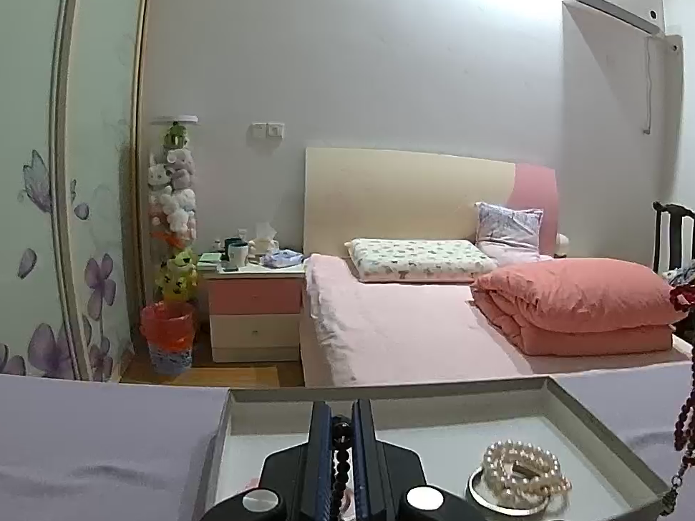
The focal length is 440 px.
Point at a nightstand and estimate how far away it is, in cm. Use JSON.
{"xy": [253, 304], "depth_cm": 200.8}
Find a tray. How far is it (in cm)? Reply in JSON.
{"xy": [447, 424], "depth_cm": 40.0}
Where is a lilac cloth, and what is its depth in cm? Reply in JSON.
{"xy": [10, 475], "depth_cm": 26.8}
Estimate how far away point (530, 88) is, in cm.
220.8
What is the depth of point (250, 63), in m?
1.984
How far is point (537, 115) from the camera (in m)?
2.261
